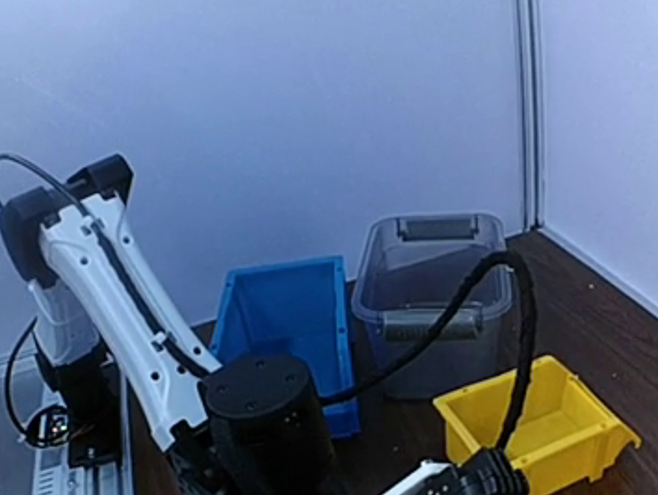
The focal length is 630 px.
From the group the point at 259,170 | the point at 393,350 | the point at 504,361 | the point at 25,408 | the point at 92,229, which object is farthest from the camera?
the point at 259,170

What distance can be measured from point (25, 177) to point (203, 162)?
0.261 metres

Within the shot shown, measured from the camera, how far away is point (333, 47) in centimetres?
89.3

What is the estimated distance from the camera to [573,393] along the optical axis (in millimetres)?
626

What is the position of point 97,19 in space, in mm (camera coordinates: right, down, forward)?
(-310, -309, 776)

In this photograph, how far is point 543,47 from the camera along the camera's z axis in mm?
943

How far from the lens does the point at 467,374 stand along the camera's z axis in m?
0.672

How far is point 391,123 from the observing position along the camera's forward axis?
3.175 feet

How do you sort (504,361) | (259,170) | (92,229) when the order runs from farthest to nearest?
1. (259,170)
2. (504,361)
3. (92,229)

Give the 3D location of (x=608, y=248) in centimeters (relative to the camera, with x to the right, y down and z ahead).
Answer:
(43.0, -0.4, 90.9)

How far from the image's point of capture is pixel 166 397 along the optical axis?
382 millimetres

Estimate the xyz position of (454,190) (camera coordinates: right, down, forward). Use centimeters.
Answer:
(21.1, -9.7, 105.0)

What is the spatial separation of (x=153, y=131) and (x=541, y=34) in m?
0.614

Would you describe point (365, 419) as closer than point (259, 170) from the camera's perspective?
Yes

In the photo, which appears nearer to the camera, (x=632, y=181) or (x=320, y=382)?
(x=320, y=382)

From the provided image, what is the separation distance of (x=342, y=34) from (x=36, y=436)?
2.288 ft

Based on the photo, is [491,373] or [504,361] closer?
[491,373]

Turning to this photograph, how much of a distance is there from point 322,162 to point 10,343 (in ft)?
1.862

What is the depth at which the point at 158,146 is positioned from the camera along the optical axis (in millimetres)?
872

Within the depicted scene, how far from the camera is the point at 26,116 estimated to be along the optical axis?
79.5 cm

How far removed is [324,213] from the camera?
3.263ft

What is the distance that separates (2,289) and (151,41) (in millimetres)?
426

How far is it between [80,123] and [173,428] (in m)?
0.589
